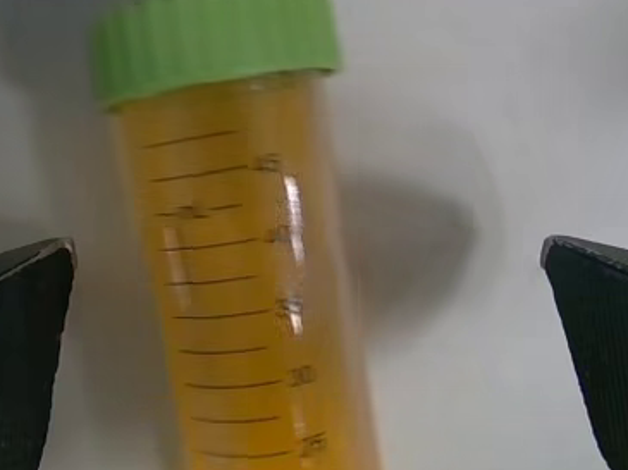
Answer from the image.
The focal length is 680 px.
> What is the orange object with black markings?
It is a graduated plastic tube with a screw cap.
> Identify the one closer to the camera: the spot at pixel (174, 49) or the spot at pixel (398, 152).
The spot at pixel (174, 49).
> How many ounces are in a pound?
There are 16 ounces in a pound.
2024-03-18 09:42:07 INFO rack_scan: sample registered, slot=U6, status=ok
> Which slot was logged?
Slot U6.
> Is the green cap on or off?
The green cap is on.
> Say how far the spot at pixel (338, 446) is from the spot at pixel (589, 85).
2.8 in.
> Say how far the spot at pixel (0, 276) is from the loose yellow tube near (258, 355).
1.4 in.
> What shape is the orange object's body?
Its body is a long cylinder.
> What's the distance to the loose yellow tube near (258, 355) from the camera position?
3.7 in.
